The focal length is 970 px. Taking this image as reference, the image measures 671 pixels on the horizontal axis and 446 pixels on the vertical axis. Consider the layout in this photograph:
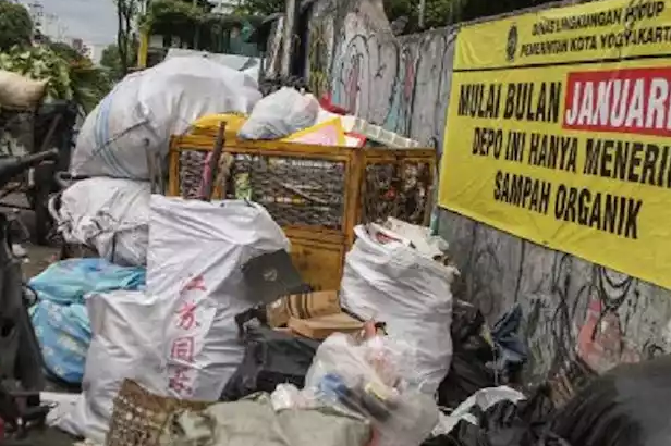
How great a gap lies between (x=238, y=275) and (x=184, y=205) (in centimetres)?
46

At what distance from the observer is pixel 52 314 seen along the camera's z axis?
4.95m

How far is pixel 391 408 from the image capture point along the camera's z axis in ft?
10.6

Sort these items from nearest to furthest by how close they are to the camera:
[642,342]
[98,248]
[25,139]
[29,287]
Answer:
[642,342], [29,287], [98,248], [25,139]

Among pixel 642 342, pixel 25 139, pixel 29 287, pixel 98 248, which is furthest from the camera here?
pixel 25 139

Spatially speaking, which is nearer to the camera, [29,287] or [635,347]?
[635,347]

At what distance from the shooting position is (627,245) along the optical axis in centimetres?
421

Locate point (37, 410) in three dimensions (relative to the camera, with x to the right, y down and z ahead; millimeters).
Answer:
(-1112, 704, 3540)

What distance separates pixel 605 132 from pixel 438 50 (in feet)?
8.44

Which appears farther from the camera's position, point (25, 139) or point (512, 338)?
point (25, 139)

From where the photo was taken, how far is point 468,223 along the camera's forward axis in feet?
19.5

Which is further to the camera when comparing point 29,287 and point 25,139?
point 25,139

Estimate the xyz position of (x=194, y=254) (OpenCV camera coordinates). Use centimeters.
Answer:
(-65, 14, 445)

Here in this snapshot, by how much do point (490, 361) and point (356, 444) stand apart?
2.18 metres

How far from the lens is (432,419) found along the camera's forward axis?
328cm

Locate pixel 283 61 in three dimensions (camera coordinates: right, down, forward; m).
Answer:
(-0.76, -2.36, 14.17)

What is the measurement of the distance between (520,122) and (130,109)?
102 inches

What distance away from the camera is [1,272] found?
393 cm

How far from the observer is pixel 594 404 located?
9.44 feet

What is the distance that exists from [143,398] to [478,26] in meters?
3.39

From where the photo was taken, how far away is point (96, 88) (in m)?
13.4

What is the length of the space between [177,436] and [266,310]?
1600mm

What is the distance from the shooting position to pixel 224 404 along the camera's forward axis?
10.1ft
